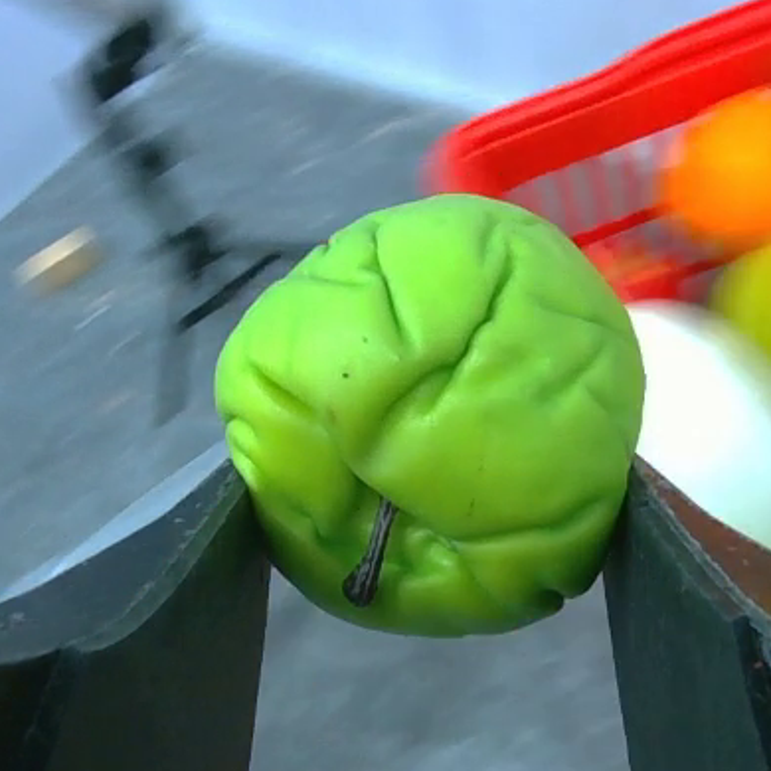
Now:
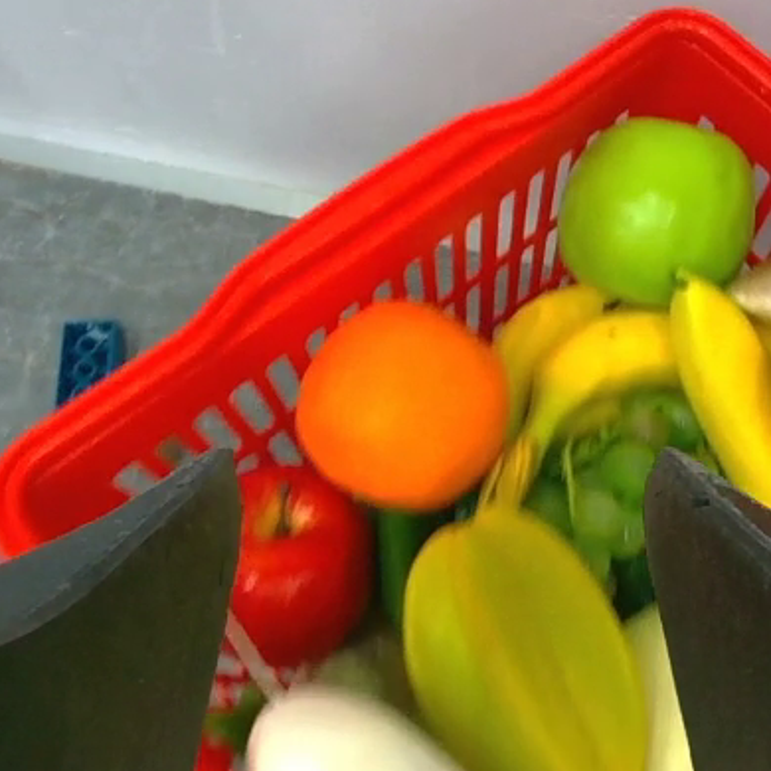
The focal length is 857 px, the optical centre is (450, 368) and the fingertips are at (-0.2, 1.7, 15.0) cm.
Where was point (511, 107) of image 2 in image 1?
out of view
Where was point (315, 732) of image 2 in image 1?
[681, 326]
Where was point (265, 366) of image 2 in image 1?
[658, 131]
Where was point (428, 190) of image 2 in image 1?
out of view
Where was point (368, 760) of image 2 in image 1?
[731, 361]
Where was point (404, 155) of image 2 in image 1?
out of view
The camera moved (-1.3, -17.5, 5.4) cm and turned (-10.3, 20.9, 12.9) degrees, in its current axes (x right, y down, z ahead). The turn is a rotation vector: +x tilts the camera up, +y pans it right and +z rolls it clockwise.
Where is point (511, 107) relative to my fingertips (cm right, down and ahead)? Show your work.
Same point in image 1: out of view, so can't triangulate
Depth by eye ≈ 31.4 cm
Right of the camera = (x - centre x) * depth / focal length = (511 - 450) * 31.4 / 857 = 2.2 cm
Down from the camera = (y - centre y) * depth / focal length = (107 - 368) * 31.4 / 857 = -9.6 cm
From the fingertips = (right, down, depth) - fingertips = (2.2, -9.6, 31.4) - (-0.2, 1.7, 15.0) = (2.4, -11.3, 16.4) cm
If I closed now, would that point be between the fingertips? no
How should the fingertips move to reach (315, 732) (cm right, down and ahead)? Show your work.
Same point in image 1: (681, 326)
Lens distortion: small
With the camera's turn undone = (681, 326) rotated by (10.3, -20.9, -12.9) degrees = (334, 156)
Parallax in y = 156 - 732 = -576 px
Pixels from centre = 156 - 368 = -212 px
Depth = (focal length * move down - pixels from centre * move ahead) / parallax = (857 * (-17.5) - (-212) * 5.4) / (-576) = (-14997.5 - (-1144.8)) / (-576) = -13852.7 / (-576) = 24.0 cm
Right of the camera = (x - centre x) * depth / focal length = (315 - 450) * 24.0 / 857 = -3.8 cm
Down from the camera = (y - centre y) * depth / focal length = (732 - 368) * 24.0 / 857 = 10.2 cm
From the fingertips = (right, down, depth) - fingertips = (-3.8, 10.2, 24.0) - (-0.2, 1.7, 15.0) = (-3.6, 8.5, 9.0) cm
If I closed now, would that point be between the fingertips? no
